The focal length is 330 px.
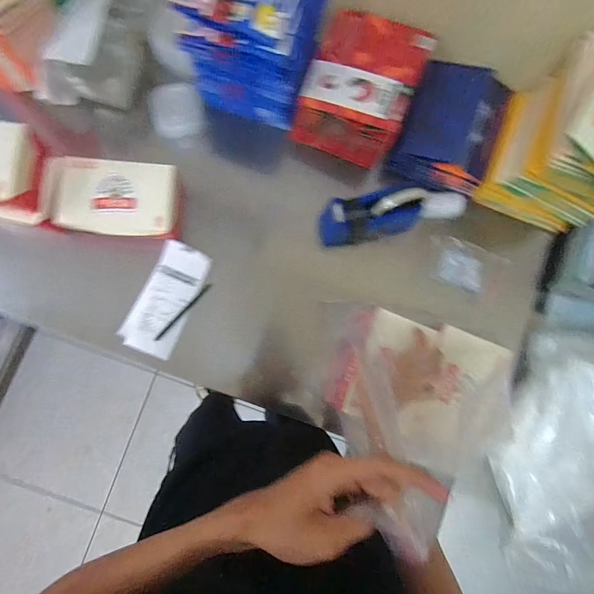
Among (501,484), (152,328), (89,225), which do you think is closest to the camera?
(89,225)

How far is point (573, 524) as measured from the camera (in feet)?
1.881

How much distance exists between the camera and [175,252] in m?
0.568

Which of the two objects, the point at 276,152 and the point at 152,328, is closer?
the point at 152,328

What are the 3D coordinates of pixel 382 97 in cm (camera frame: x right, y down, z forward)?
(12.9, -30.8, 54.3)

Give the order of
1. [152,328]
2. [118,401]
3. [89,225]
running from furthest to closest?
1. [118,401]
2. [152,328]
3. [89,225]

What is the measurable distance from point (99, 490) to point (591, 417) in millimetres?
1563

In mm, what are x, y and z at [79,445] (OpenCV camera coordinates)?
(-861, 587, 1217)

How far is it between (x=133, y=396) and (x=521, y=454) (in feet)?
4.183

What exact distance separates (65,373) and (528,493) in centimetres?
147.7

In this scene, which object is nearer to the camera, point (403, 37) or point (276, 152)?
point (403, 37)

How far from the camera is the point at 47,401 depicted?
4.038 ft

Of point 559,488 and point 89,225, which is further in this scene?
point 559,488

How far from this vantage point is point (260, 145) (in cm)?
67.9

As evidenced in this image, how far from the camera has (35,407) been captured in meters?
1.228

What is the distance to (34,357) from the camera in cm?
124.2

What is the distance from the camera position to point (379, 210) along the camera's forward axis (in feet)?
1.808

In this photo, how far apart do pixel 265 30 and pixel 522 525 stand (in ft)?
2.917

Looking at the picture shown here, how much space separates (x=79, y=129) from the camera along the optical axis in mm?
623

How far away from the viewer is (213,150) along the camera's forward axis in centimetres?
67.1

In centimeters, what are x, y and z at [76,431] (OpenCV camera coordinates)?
(-87.7, 53.3, 122.3)

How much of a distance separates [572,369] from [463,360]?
0.741 ft

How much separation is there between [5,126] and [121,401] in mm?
1115
